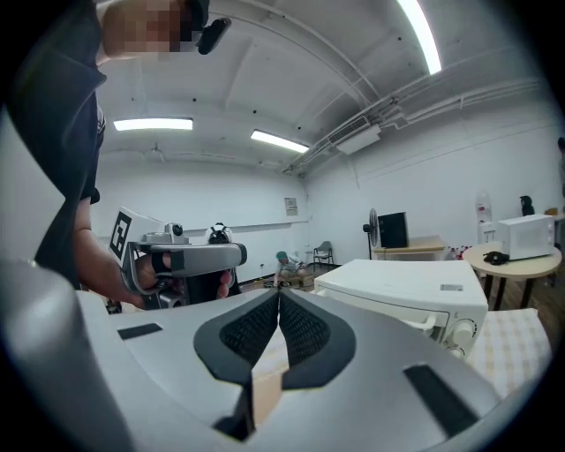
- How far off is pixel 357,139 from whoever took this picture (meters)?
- About 2.254 m.
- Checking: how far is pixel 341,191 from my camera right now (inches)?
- About 130.1 in.
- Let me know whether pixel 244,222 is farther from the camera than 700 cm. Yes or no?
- No.
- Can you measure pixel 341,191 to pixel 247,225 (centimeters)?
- About 258.2 cm.
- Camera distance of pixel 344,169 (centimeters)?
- About 315.2 cm.
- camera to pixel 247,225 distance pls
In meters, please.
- About 3.269 m.
